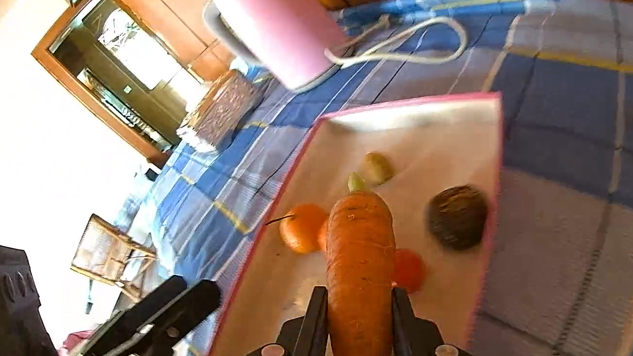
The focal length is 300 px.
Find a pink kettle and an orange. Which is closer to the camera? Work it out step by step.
Pink kettle: pixel (269, 20), depth: about 36.3 cm
Orange: pixel (298, 230), depth: about 23.0 cm
Compare the depths: 23.0 < 36.3
Closer to the camera: orange
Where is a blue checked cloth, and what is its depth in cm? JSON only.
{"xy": [584, 296], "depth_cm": 13.0}
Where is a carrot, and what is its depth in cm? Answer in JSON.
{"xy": [360, 239], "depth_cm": 11.6}
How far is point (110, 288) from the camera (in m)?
1.612
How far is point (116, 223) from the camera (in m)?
1.974
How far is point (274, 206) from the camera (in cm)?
26.9
